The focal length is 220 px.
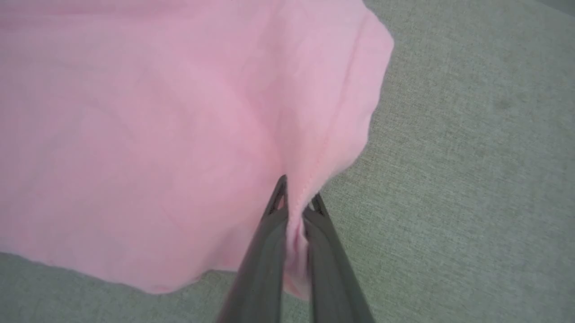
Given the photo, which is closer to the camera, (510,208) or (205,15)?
(510,208)

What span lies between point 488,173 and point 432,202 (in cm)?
3.9

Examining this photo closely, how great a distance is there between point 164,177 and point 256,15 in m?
0.116

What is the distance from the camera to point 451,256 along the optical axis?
117 millimetres

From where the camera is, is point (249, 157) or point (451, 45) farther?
point (451, 45)

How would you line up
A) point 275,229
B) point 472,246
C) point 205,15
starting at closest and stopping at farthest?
point 275,229
point 472,246
point 205,15

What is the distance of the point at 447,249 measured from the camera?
11.8 cm

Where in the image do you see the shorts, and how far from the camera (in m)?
(180,111), 0.130 m

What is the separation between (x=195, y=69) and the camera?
0.134 metres

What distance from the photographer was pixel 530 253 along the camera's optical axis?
0.383ft

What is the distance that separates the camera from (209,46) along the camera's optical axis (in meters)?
0.138

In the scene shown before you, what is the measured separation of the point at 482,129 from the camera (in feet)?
0.431

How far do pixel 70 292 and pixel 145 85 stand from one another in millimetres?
128

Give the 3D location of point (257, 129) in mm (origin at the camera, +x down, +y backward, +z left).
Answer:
(-18, -128, 17)

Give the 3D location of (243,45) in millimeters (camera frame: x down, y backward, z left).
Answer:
(-72, -138, 28)

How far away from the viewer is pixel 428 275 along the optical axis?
11.6 cm

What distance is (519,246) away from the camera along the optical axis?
0.386 ft

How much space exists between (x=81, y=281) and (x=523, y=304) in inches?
9.67
